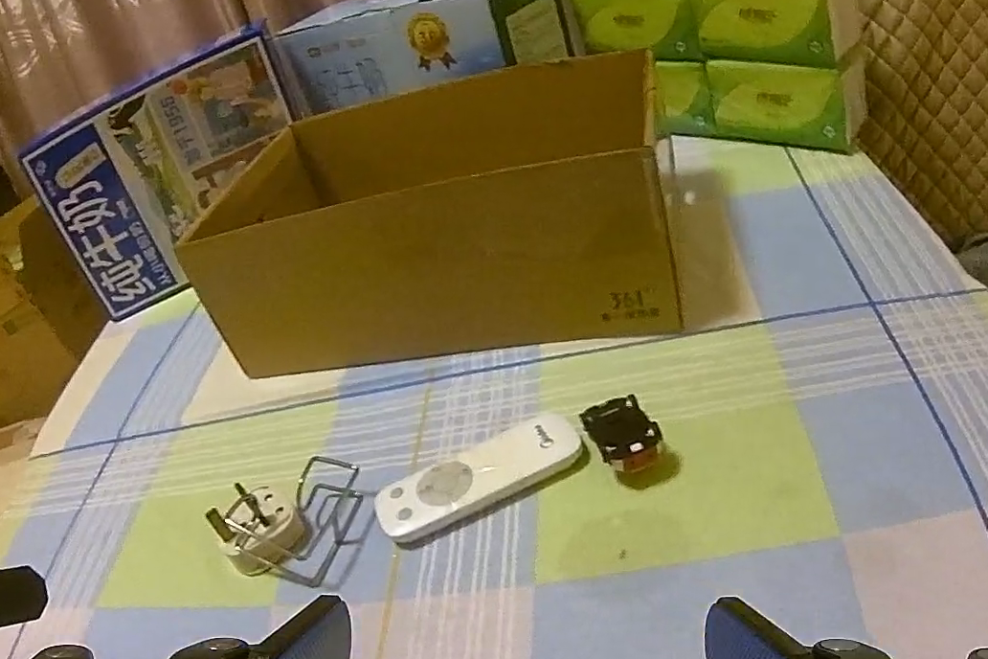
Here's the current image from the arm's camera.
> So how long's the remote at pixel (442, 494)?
4.6 in
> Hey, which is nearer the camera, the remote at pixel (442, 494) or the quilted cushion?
the remote
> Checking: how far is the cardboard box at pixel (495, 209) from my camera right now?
15.4 in
